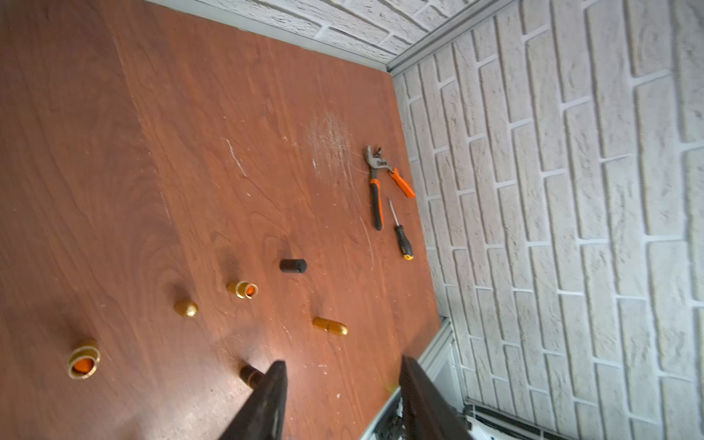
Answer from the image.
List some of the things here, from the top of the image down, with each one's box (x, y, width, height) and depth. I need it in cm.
- orange handled pliers: [365, 146, 50, 85]; 57.0 cm
- black yellow screwdriver: [388, 198, 25, 62]; 62.7 cm
- black cylinder: [279, 259, 28, 15]; 37.6 cm
- gold tube: [226, 280, 32, 19]; 30.4 cm
- gold tube: [174, 300, 24, 17]; 27.8 cm
- gold tube: [312, 317, 36, 19]; 39.2 cm
- gold tube: [67, 339, 33, 41]; 21.3 cm
- black cylinder: [240, 365, 24, 24]; 31.9 cm

